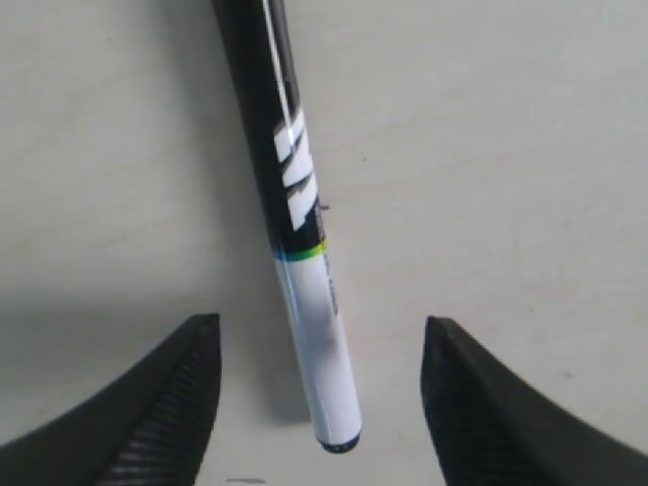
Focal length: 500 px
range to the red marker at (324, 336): Not in the image
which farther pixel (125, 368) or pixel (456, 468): Pixel (125, 368)
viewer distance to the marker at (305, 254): 0.13 m
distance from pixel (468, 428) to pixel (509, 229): 0.07 m
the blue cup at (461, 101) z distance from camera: Not visible
